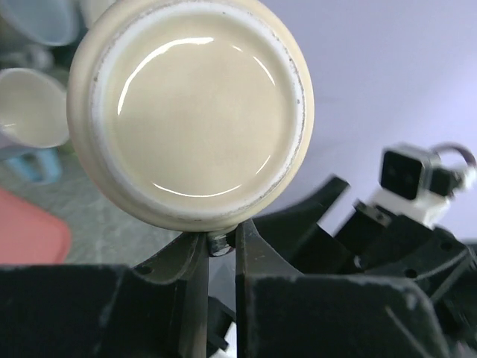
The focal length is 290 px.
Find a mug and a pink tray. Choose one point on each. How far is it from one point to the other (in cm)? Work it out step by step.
Mug: at (33, 127), depth ≈ 29.9 cm
Pink tray: at (35, 236), depth ≈ 37.6 cm
Difference across the image ≈ 13.9 cm
Depth difference = 37.6 - 29.9 = 7.7 cm
Total distance = sqrt(difference across the image^2 + depth difference^2) = sqrt(13.9^2 + 7.7^2) = 15.9 cm
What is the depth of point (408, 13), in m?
0.455
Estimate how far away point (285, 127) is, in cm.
10.6
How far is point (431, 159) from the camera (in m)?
0.237
